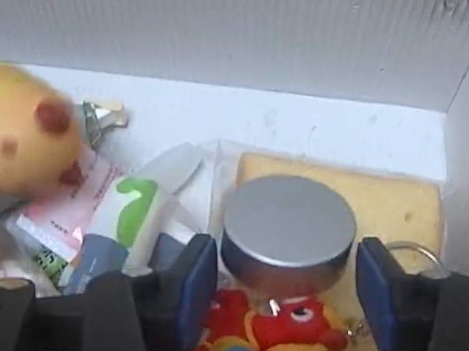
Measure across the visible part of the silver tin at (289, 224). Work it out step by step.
Real size ≈ 3.6 cm
Edge pixels: (280, 301), (295, 175)
Apparent size = √((295 − 280)² + (301 − 175)²) = 127 px
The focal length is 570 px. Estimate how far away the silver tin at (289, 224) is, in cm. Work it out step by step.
Distance = focal length × real size / apparent size = 570 × 3.6 / 127 = 16.2 cm
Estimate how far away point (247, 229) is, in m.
0.15
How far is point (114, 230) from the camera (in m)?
0.18
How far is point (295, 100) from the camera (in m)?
0.28
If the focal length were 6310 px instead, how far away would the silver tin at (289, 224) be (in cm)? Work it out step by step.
Distance = focal length × real size / apparent size = 6310 × 3.6 / 127 = 178.9 cm
